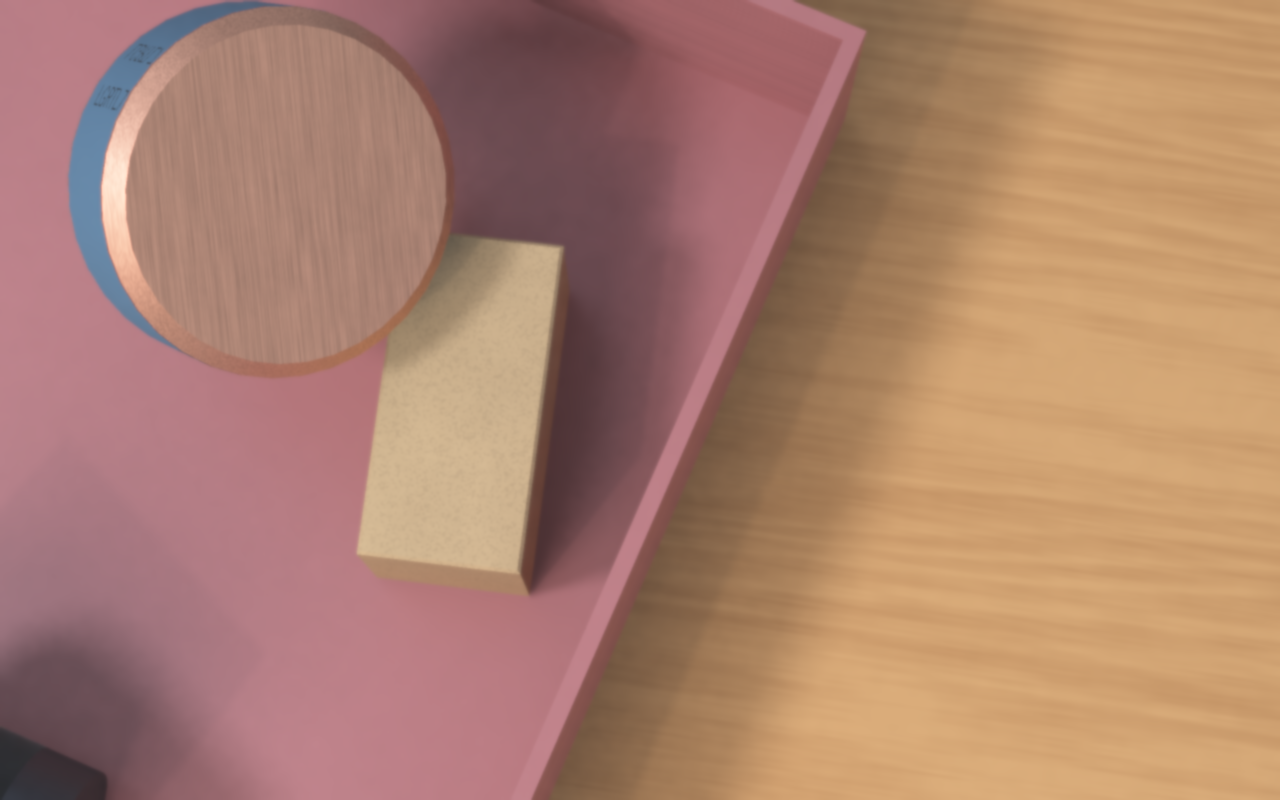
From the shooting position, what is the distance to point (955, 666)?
706 mm

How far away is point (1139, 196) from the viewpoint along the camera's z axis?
727 millimetres

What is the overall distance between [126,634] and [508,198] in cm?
15.0

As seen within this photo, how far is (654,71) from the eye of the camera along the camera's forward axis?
73.1 centimetres

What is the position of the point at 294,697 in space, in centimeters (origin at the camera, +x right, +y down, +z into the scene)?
(-8.8, 7.6, 70.2)

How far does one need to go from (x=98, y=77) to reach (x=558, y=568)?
179 millimetres

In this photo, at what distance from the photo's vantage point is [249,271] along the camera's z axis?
624mm

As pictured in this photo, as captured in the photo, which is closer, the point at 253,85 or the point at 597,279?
the point at 253,85

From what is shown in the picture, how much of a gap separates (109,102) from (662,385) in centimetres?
17.1

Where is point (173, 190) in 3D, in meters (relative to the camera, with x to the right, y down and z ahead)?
(-0.103, -0.046, 0.612)

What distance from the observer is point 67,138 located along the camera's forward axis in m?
0.729

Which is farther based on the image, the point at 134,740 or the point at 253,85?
the point at 134,740

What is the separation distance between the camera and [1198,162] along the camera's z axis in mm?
729

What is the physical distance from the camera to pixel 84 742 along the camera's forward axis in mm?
701

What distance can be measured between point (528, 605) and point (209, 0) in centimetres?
18.3

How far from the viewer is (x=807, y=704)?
0.704m
